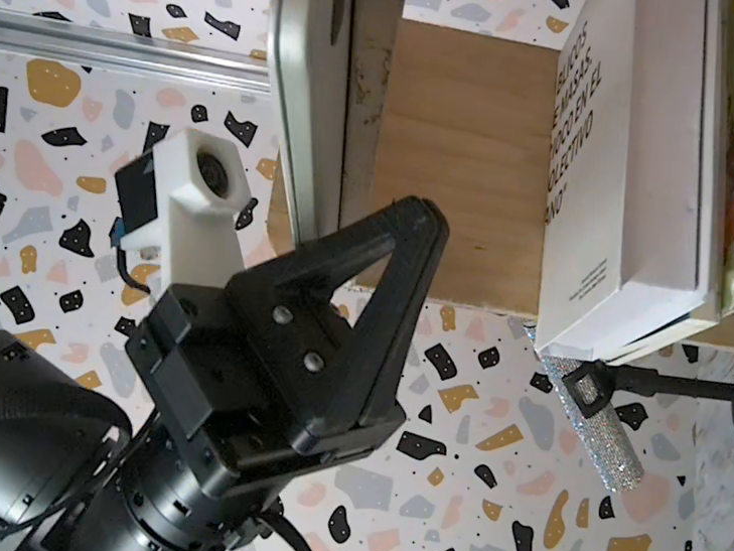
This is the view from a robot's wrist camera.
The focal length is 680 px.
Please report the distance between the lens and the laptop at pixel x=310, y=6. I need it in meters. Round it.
0.16 m from the camera.

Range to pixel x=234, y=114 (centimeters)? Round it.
The depth is 88 cm.

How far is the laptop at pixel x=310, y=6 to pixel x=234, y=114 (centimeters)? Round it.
~75 cm

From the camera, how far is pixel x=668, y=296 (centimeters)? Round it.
Roughly 34 cm.

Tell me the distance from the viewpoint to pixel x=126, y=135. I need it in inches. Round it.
I'd estimate 34 in.

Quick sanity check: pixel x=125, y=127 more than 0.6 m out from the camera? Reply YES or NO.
YES

